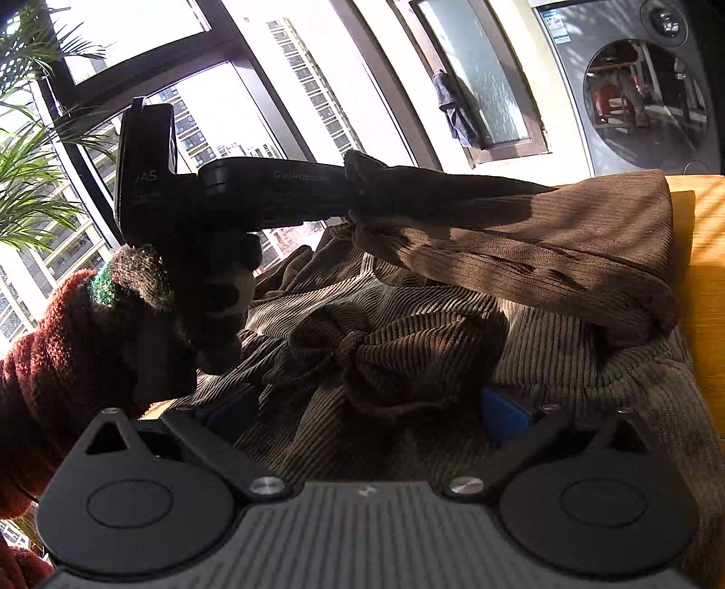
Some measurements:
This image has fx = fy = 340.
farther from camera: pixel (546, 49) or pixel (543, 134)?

pixel (543, 134)

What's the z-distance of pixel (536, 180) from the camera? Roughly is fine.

about 135 centimeters

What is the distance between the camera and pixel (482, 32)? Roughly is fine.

about 101 centimeters

